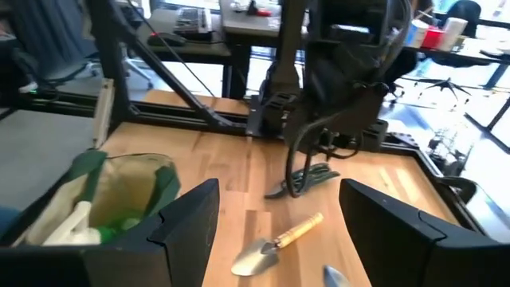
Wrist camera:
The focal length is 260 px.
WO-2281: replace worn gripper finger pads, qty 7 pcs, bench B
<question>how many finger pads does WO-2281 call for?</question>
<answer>WO-2281 calls for 7 pcs.</answer>
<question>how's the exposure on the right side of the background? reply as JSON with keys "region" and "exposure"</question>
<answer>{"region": "right background", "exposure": "overexposed"}</answer>
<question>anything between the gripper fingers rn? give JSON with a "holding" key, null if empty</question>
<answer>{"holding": null}</answer>
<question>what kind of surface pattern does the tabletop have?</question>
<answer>It has a light wood grain with visible joined strips.</answer>
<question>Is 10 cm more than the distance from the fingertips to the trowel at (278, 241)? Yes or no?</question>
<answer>no</answer>
